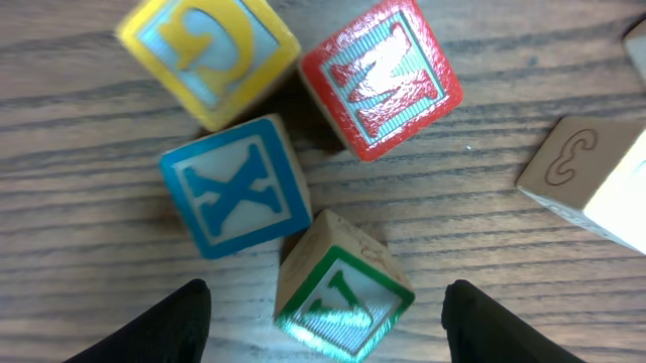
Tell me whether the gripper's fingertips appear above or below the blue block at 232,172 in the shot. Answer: The gripper's fingertips appear below the blue block at 232,172 in the shot.
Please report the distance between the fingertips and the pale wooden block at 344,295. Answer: 0.9 cm from the fingertips.
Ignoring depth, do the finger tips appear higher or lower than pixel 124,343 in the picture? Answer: The finger tips are higher in the picture.
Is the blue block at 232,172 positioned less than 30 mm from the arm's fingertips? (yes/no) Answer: no
